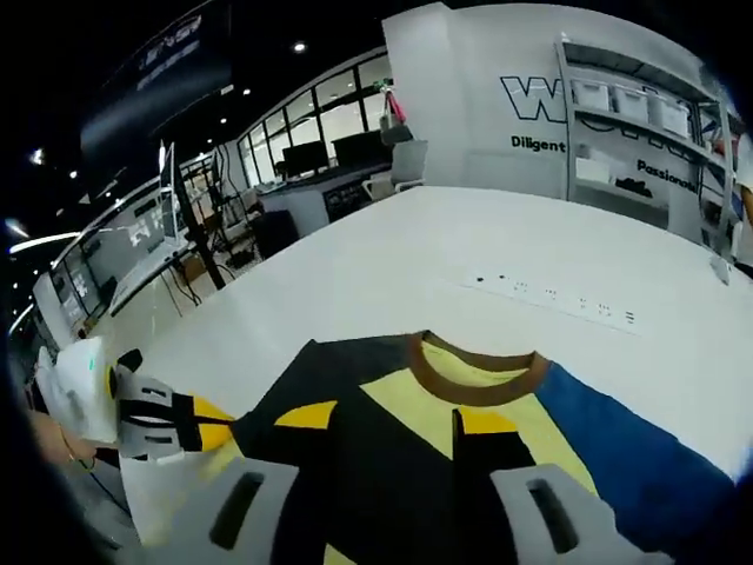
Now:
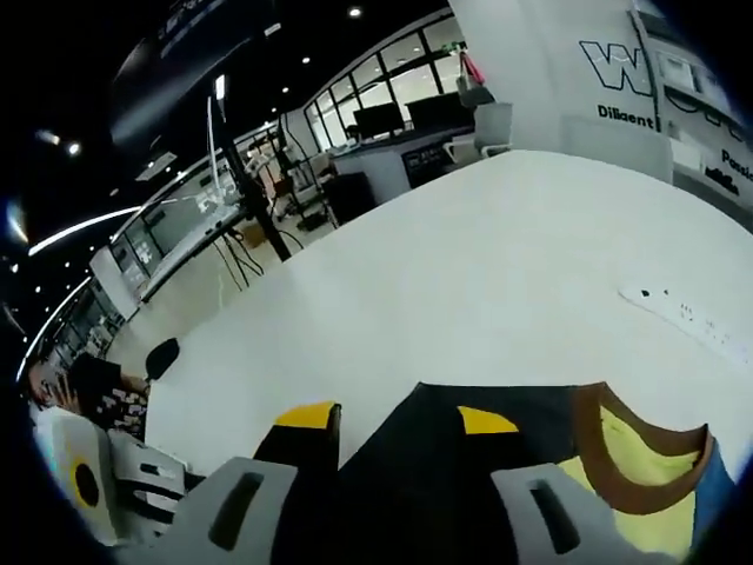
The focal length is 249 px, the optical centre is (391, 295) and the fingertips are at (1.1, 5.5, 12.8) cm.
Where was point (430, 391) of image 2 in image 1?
[320, 346]
